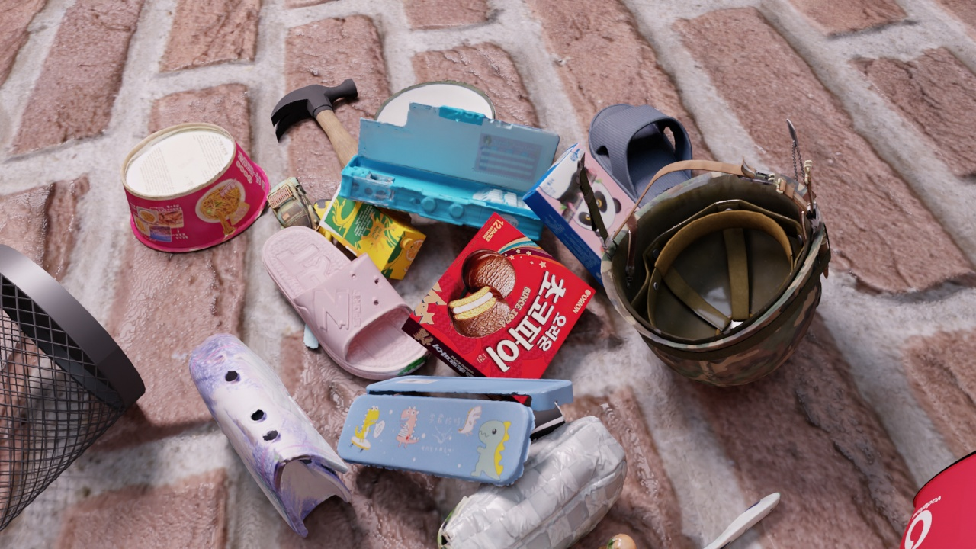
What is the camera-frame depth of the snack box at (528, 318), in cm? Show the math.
Edges: (548, 254), (456, 372)
Real size across the line of sight ≈ 14.9 cm
Size in pixels = √((548 − 456)² + (372 − 254)²) = 150 px
Focal length ≈ 700 px
Distance from the camera = focal length × real size ÷ size in pixels = 700 × 14.9 ÷ 150 = 69.5 cm
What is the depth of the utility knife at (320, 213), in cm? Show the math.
Edges: (324, 199), (313, 350)
Real size across the line of sight ≈ 17.4 cm
Size in pixels = √((324 − 313)² + (350 − 199)²) = 151 px
Distance from the camera = focal length × real size ÷ size in pixels = 700 × 17.4 ÷ 151 = 80.7 cm
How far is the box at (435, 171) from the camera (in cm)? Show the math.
Edges: (340, 183), (542, 224)
Real size across the line of sight ≈ 22.8 cm
Size in pixels = √((542 − 340)² + (224 − 183)²) = 206 px
Distance from the camera = focal length × real size ÷ size in pixels = 700 × 22.8 ÷ 206 = 77.5 cm
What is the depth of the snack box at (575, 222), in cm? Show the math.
Edges: (523, 198), (602, 282)
Real size across the line of sight ≈ 12.4 cm
Size in pixels = √((602 − 523)² + (282 − 198)²) = 115 px
Distance from the camera = focal length × real size ÷ size in pixels = 700 × 12.4 ÷ 115 = 75.5 cm
